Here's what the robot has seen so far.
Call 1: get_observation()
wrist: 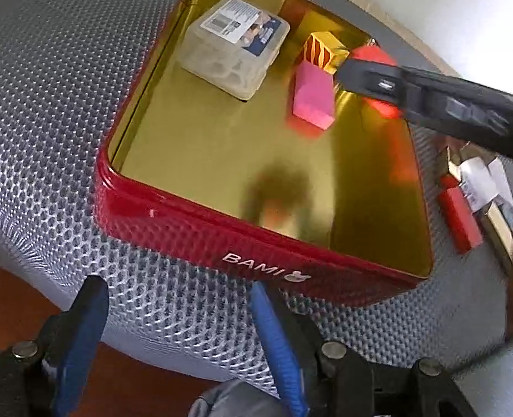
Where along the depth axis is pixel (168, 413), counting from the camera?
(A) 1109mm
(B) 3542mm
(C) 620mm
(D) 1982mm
C
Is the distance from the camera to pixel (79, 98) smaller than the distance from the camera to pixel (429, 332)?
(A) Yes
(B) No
A
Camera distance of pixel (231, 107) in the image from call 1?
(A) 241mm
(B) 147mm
A
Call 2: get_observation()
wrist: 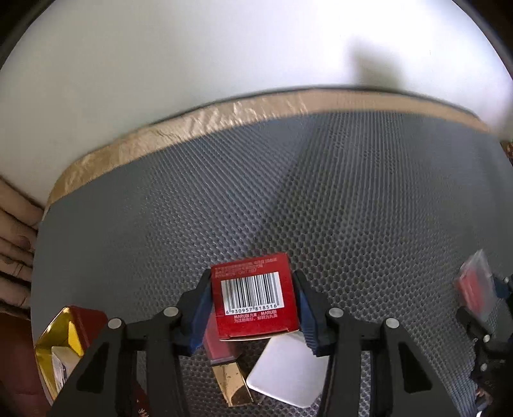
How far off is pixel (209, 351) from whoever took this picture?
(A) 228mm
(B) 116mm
B
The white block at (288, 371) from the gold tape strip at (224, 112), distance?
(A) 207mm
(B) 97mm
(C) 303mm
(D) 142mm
C
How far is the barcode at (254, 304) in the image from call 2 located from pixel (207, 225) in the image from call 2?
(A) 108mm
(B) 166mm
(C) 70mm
A
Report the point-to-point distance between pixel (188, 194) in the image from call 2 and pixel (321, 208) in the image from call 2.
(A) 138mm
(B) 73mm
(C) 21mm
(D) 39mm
A
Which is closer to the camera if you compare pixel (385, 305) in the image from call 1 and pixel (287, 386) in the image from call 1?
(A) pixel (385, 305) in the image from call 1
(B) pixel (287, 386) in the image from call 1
B
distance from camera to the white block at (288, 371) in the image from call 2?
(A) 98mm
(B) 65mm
A
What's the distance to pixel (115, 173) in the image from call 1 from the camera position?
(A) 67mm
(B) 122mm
B
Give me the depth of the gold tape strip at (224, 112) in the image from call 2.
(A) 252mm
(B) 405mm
A
